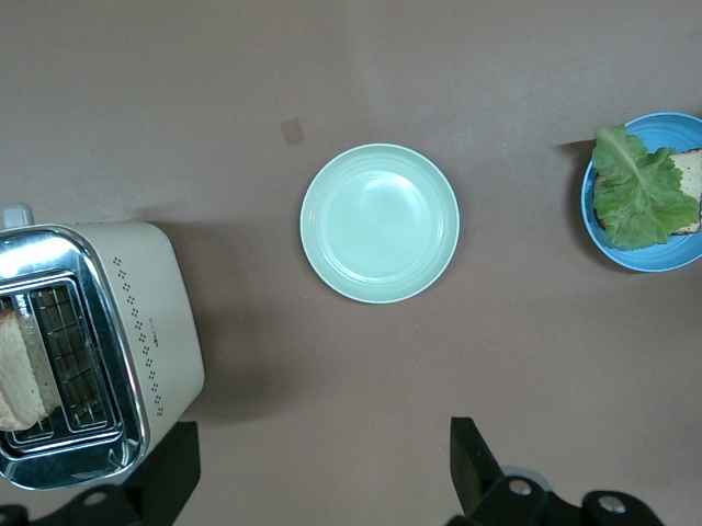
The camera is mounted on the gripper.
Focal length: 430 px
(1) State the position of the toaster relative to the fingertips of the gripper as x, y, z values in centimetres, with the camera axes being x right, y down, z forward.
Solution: (-22.0, -4.6, 21.6)
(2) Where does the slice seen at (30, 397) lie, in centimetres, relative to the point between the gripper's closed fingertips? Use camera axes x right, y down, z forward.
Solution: (-28.1, 5.4, 21.4)
